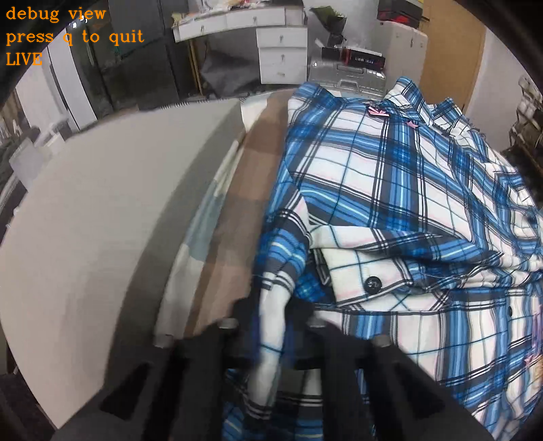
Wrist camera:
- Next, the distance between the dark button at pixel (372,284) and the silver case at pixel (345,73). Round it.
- As the crow flies, the dark button at pixel (372,284) to the silver case at pixel (345,73) is 50 inches.
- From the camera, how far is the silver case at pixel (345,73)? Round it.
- The silver case at pixel (345,73) sits 34 inches from the camera.
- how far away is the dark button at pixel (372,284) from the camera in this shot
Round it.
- In camera coordinates, the dark button at pixel (372,284) has a depth of 4 inches.
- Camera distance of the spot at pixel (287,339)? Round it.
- The spot at pixel (287,339) has a depth from the camera of 3 inches.
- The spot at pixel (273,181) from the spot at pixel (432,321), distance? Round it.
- The vector from the spot at pixel (273,181) to the spot at pixel (432,321) has a length of 6 inches.
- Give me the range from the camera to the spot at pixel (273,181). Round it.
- The distance between the camera and the spot at pixel (273,181) comes out to 6 inches.
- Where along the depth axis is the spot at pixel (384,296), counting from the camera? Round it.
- Looking through the camera, the spot at pixel (384,296) is about 4 inches away.
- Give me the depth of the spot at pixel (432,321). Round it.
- From where the picture was taken, the spot at pixel (432,321) is about 4 inches away.
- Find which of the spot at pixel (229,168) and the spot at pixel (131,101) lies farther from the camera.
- Measured from the camera, the farther of the spot at pixel (229,168) and the spot at pixel (131,101) is the spot at pixel (131,101).
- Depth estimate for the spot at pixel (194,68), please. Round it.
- Seen from the camera, the spot at pixel (194,68) lies at a depth of 47 inches.
